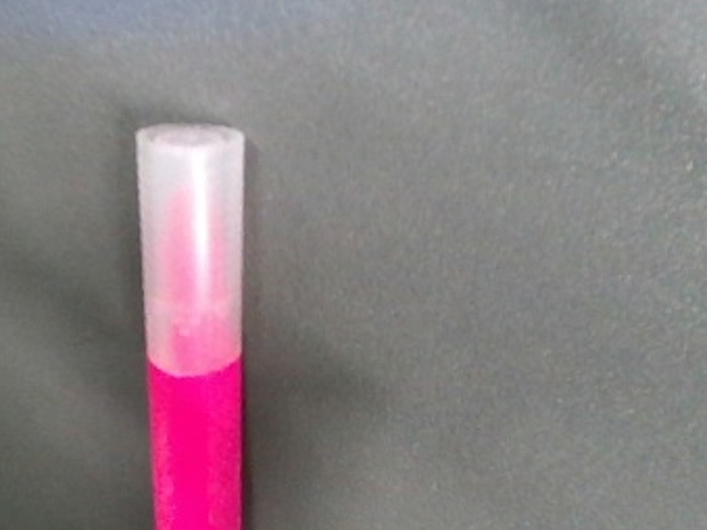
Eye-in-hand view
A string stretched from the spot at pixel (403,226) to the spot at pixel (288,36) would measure 33 mm.
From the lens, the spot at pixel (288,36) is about 119 mm away.
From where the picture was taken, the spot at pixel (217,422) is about 122 mm away.
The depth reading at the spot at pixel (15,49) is 119 mm.
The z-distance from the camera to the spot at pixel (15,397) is 139 mm.
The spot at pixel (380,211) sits 128 mm from the camera.
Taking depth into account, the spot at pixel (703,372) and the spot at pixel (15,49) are 119 mm apart.
